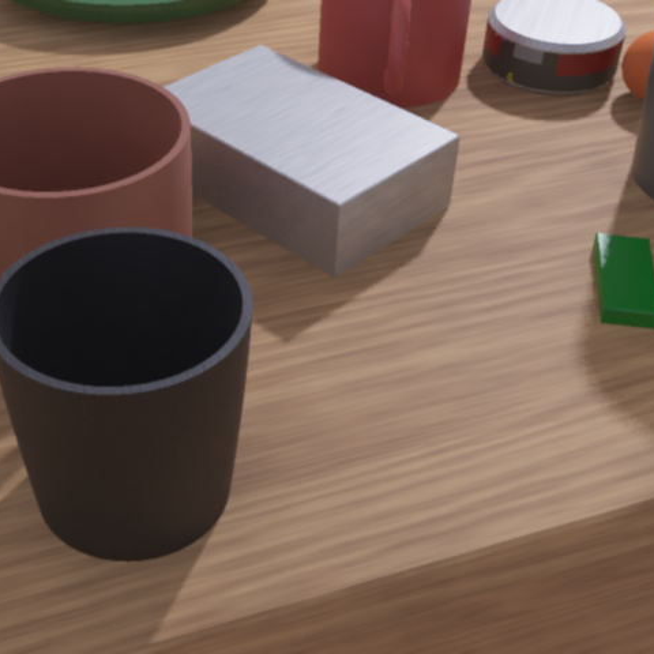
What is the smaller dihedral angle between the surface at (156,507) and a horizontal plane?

About 84°

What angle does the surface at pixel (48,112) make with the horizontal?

About 90°

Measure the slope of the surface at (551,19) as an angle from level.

About 0°

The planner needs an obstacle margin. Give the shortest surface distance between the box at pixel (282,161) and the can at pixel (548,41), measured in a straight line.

About 133 mm

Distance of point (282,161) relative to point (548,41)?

About 224 mm

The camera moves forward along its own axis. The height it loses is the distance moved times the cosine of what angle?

About 50°

